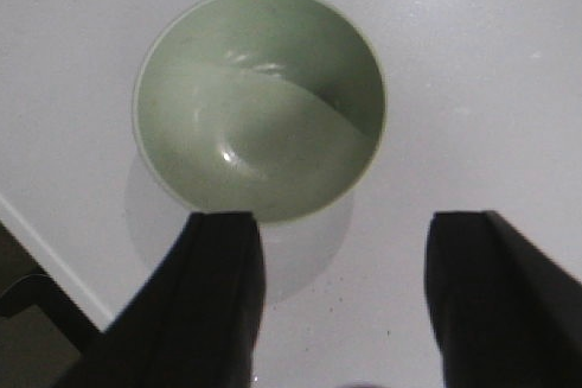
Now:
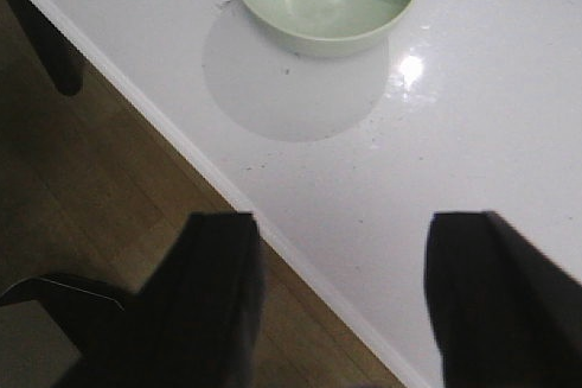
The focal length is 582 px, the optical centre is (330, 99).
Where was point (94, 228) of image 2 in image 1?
hidden
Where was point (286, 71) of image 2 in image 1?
hidden
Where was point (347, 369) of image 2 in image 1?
hidden
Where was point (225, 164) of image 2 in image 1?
hidden
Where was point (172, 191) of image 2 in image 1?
hidden
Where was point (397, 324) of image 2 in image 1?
out of view
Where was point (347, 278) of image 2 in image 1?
out of view
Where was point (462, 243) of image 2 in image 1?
on the gripper
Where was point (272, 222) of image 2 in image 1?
out of view
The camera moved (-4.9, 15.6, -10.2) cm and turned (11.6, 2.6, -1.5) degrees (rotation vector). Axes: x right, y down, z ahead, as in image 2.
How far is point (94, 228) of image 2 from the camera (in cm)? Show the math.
Match in image 1: hidden, so can't triangulate
Depth ≈ 110.8 cm
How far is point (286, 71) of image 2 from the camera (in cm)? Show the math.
Match in image 1: hidden, so can't triangulate
Depth ≈ 42.2 cm
